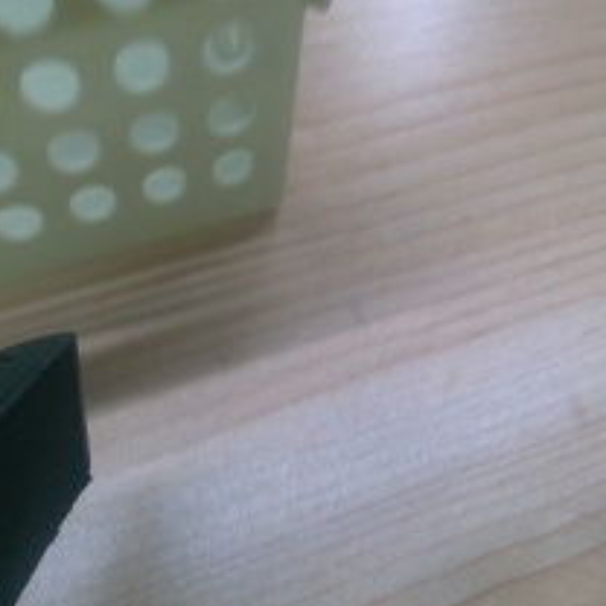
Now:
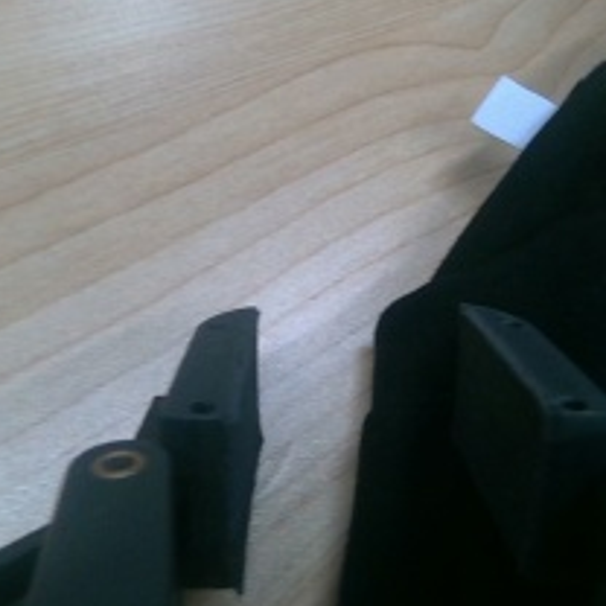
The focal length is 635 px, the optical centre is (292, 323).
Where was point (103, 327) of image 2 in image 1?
out of view
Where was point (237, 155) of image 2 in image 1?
out of view
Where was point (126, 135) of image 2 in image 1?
out of view
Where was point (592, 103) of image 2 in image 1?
out of view
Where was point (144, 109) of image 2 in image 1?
out of view
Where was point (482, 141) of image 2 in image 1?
out of view
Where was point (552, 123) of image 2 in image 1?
out of view
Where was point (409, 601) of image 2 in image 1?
out of view
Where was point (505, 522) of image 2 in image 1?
on the gripper
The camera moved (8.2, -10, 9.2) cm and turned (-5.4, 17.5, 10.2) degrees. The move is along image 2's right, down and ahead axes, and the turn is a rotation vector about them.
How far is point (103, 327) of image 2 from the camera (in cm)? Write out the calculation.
In image 1: out of view, so can't triangulate
Depth ≈ 11.5 cm
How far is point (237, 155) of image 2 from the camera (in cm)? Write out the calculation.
In image 1: out of view, so can't triangulate
Depth ≈ 13.8 cm
